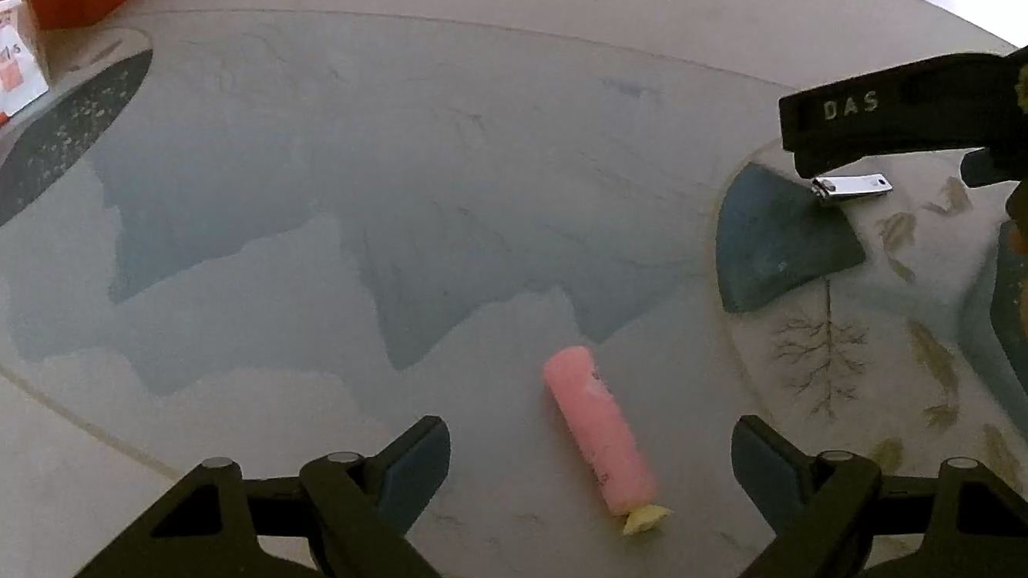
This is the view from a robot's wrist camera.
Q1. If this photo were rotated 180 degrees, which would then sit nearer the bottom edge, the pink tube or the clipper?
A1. The clipper

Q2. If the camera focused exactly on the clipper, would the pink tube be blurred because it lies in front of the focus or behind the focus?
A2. In front of the focus

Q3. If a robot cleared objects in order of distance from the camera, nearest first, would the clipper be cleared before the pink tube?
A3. No

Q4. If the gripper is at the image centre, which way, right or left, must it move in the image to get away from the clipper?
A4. Left

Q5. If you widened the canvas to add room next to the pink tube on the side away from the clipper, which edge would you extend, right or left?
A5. Left

